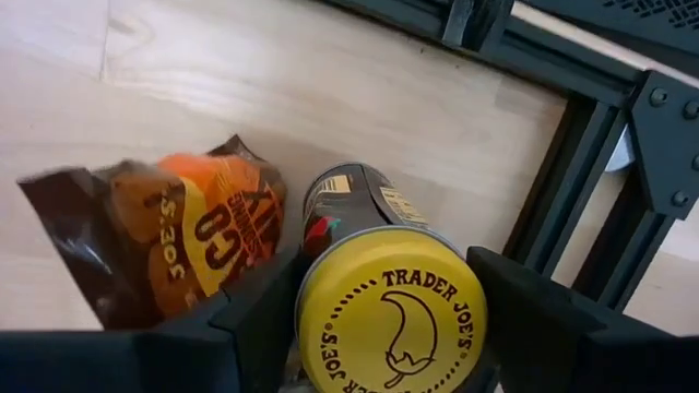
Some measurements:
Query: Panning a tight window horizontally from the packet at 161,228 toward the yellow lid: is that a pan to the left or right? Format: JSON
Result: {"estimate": "right"}
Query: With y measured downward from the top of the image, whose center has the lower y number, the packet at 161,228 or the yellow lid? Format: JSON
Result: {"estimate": "the packet"}
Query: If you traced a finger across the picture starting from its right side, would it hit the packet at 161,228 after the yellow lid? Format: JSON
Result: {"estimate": "yes"}
